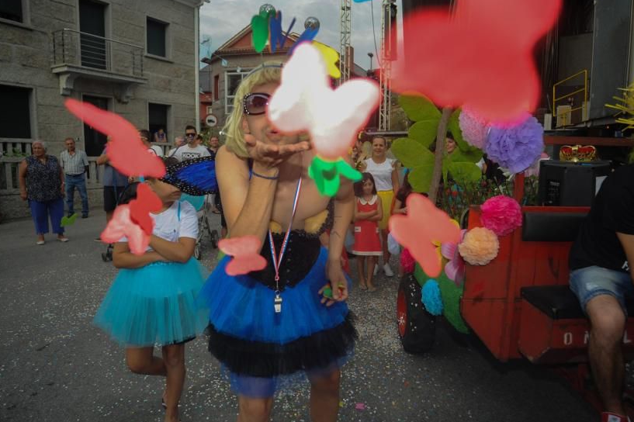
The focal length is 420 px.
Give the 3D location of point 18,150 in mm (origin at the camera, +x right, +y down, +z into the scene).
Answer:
(-7653, -1553, 11162)

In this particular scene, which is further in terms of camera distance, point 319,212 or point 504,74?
point 504,74

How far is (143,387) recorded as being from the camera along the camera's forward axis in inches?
118

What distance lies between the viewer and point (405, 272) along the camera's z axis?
3.51 meters

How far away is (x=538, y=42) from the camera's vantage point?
34.9 ft

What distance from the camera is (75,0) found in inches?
471

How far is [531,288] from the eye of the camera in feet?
7.66

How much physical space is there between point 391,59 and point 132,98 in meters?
12.8

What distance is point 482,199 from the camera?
3.07 metres

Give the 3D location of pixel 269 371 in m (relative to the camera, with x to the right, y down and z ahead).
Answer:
(-0.18, 0.60, 1.62)

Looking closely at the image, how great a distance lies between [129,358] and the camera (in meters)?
2.28

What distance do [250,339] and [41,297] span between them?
14.2 ft

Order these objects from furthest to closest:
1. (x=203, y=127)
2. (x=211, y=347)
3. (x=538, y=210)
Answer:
(x=203, y=127) → (x=538, y=210) → (x=211, y=347)

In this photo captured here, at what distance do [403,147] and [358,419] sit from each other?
1817 mm

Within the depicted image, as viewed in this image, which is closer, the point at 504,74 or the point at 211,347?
the point at 211,347

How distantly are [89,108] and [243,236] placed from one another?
0.92 m

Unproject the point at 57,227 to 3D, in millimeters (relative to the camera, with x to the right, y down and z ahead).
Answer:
(-4592, 290, 7727)

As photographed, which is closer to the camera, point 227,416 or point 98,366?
point 227,416

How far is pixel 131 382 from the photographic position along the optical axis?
307 centimetres

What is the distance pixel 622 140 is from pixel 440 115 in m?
1.25

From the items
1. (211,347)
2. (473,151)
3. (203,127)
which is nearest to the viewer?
(211,347)

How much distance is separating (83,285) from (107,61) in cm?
995

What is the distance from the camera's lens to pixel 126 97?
13401 millimetres
